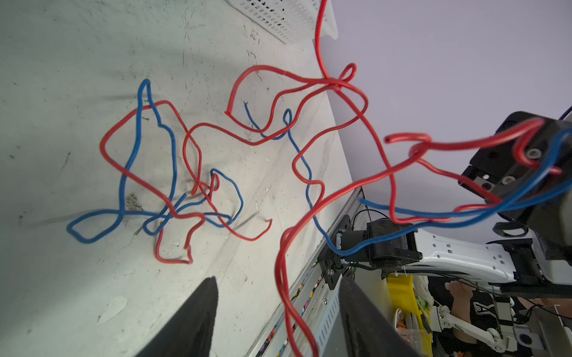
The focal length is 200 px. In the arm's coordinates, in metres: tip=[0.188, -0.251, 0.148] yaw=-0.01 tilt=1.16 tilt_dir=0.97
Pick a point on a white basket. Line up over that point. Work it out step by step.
White basket: at (287, 17)
Where the gripper would land: (154, 282)
Error right in the image ≈ 0.105 m
Error up in the image ≈ 0.388 m
Image right, in the arm's axes = (cos(yaw), sin(yaw)) = (cos(-0.01), sin(-0.01)) = (1.000, -0.010)
Image up, in the arm's axes = (-sin(yaw), cos(yaw)) = (0.010, 1.000)
Move = error right × image right + error up × image up = 0.105 × (1.000, -0.010) + 0.388 × (0.010, 1.000) = (0.109, 0.387) m
Target = tip + move = (0.188, -0.251) + (0.109, 0.387) = (0.297, 0.136) m
Distance to move = √(0.109² + 0.387²) = 0.402 m
Lined up to begin with (within 0.02 m)? 0.402 ≥ 0.02, so no
